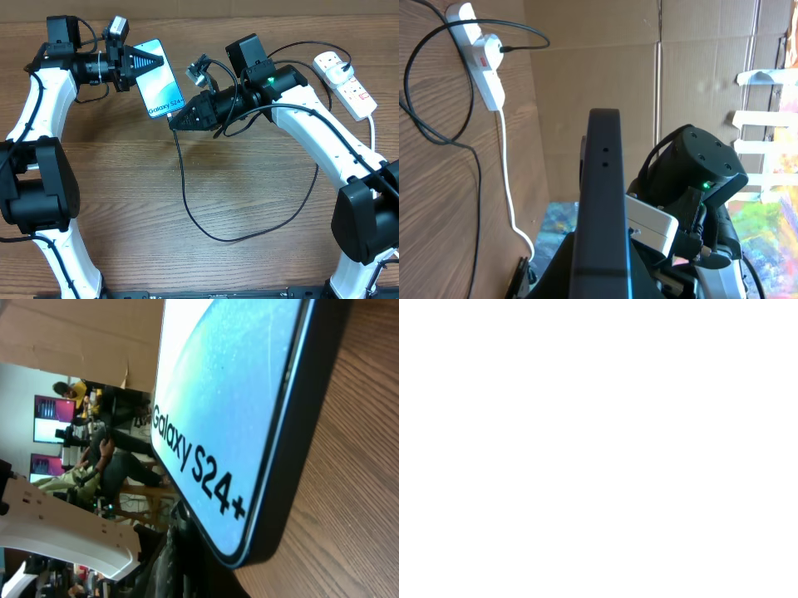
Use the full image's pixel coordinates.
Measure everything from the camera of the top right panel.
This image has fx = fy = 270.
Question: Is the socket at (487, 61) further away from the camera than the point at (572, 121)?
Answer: Nope

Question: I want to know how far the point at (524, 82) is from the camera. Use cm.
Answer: 83.3 cm or so.

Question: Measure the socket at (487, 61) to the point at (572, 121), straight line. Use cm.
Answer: It's about 55.2 cm.

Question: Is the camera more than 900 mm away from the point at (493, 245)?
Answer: Nope

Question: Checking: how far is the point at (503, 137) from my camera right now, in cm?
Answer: The camera is 62.9 cm from the point at (503, 137).

